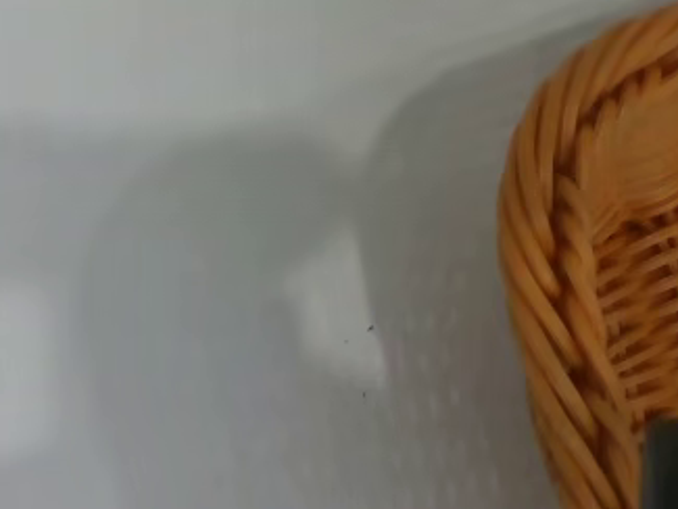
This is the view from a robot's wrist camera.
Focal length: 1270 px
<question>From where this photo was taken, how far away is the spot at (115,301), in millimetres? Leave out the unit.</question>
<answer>287</answer>
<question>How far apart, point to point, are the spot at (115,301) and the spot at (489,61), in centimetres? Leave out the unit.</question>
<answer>10.2</answer>
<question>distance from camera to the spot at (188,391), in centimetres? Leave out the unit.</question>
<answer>28.9</answer>
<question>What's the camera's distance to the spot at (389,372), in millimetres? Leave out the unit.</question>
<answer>296</answer>
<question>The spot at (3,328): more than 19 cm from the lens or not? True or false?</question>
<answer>true</answer>
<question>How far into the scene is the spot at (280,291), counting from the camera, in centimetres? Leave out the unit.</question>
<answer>29.2</answer>
